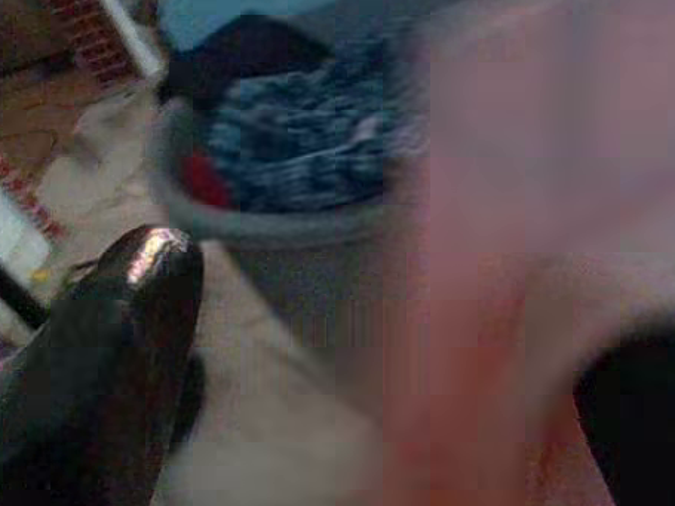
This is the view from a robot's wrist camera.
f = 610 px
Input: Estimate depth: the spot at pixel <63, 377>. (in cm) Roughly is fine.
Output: 6 cm
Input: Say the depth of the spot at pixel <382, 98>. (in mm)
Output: 443 mm
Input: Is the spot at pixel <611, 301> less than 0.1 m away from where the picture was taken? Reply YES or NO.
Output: YES
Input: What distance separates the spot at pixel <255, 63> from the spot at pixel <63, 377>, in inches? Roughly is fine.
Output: 19 in
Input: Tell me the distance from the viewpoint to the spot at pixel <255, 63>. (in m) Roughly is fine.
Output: 0.52 m
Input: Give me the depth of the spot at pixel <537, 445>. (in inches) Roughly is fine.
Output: 3 in
